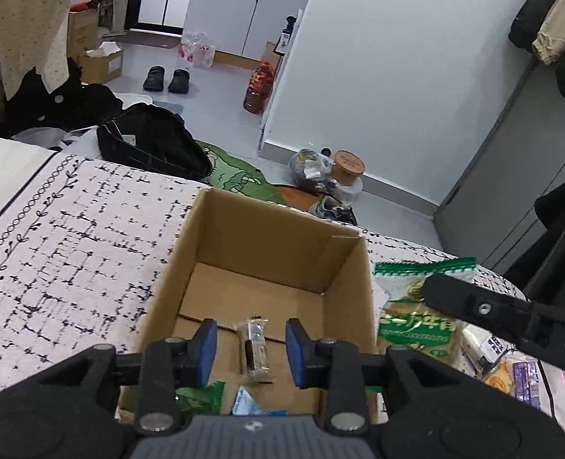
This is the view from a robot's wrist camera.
Please report the distance between the lens and the blue packet at (250, 400). [centimetres] Answer: ~21.1 centimeters
The spot at (294, 307) — depth (centimetres)? Answer: ~33.0 centimeters
Of the green-and-white bread bag at (417, 315) and the green packet at (198, 396), which sits deeper in the scene? Answer: The green packet
What's the range from the camera to the open cardboard box at (347, 280) (centimetres)? Answer: ~29.6 centimeters
